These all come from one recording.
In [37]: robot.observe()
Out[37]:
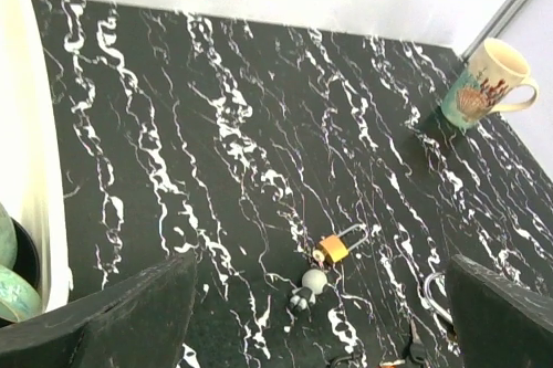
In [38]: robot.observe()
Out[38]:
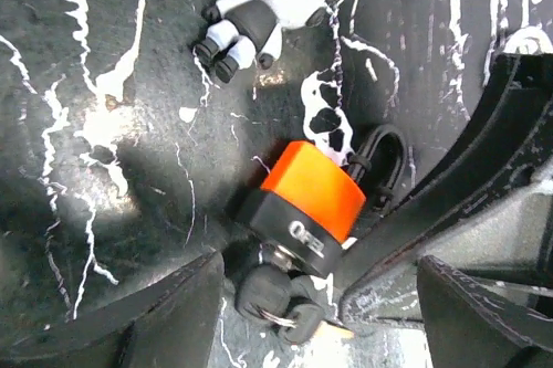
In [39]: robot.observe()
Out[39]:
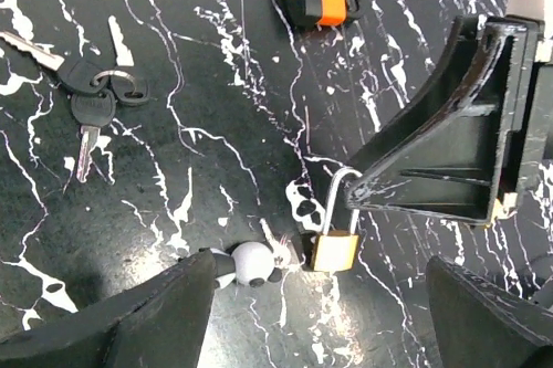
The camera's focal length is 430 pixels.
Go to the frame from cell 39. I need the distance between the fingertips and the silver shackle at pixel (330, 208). Around 6.4 inches
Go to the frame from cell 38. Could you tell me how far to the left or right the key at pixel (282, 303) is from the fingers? 0.6 inches left
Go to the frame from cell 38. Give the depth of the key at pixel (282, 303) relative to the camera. Around 6.9 inches
